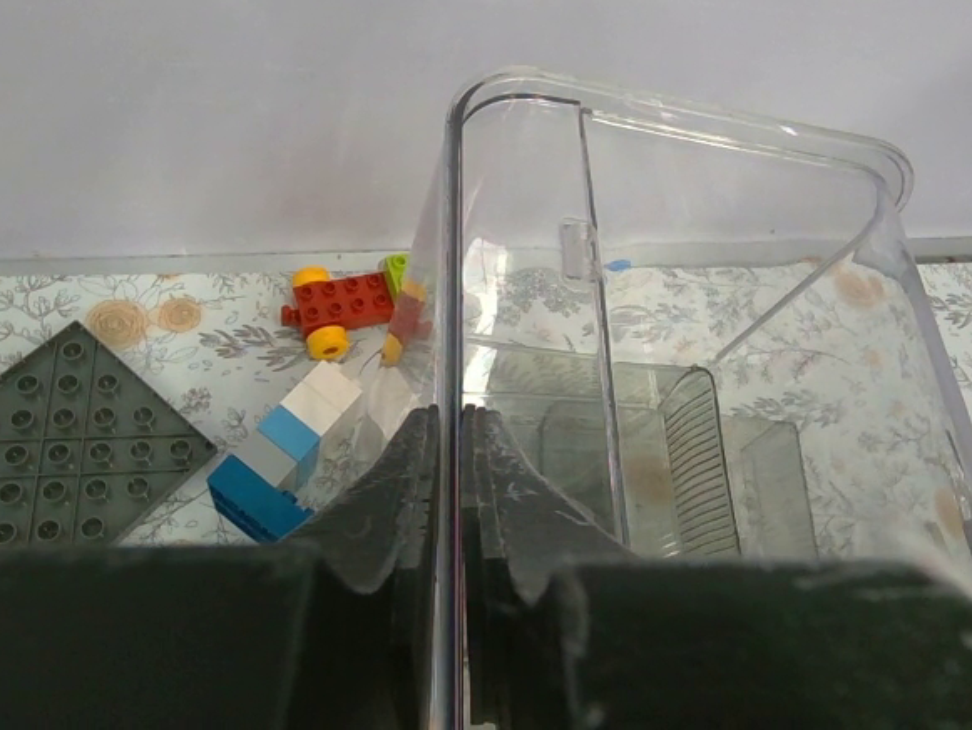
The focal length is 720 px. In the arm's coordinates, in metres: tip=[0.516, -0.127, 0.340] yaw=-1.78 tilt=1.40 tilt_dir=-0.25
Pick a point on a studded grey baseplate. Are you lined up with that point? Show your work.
Studded grey baseplate: pixel (66, 449)
Spot straight below the gripper: (337, 635)
Gap right in the image ~ -0.171 m
Gap up in the image ~ 0.097 m
Image right, in the arm's axes = (cos(yaw), sin(yaw)) = (cos(-1.78), sin(-1.78)) = (-0.208, -0.978)
Image up, in the arm's axes = (-sin(yaw), cos(yaw)) = (0.978, -0.208)
Move = gap right * image right + gap up * image up = -0.171 * (-0.208, -0.978) + 0.097 * (0.978, -0.208) = (0.130, 0.147) m
New position = tip + move = (0.516, -0.127) + (0.130, 0.147) = (0.646, 0.020) m
Distance to move = sqrt(0.130**2 + 0.147**2) = 0.196 m
Lined up (within 0.02 m)? 0.196 >= 0.02, so no
